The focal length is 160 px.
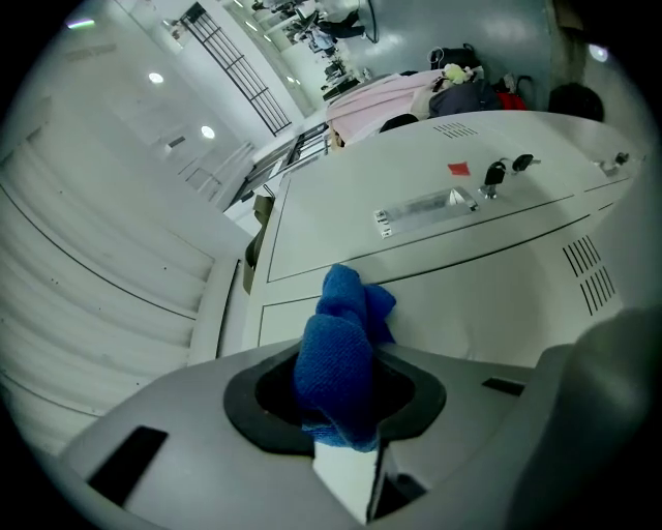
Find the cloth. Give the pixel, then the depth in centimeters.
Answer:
(344,348), 7.6 centimeters

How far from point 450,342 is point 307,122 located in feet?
18.917

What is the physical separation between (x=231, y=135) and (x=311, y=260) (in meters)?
6.368

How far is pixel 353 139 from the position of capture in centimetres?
70.6

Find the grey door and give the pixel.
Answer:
(486, 294)

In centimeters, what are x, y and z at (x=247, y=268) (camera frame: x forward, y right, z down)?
(24.3, -14.0, 0.9)

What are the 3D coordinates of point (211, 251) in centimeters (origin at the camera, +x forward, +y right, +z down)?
(104.0, -92.9, -9.5)

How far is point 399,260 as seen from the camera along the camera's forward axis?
132mm

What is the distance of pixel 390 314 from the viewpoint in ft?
0.376

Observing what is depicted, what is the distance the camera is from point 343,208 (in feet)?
0.651

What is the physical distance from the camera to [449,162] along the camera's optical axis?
159mm

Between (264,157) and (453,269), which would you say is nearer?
(453,269)

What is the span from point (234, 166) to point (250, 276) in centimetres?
528.9

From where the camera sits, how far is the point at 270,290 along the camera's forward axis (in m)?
0.184

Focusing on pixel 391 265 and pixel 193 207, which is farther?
pixel 193 207

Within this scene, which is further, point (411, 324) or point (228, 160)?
point (228, 160)

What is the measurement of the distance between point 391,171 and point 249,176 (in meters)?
4.988

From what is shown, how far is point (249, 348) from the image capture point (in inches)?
6.10

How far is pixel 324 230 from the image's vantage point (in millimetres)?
194
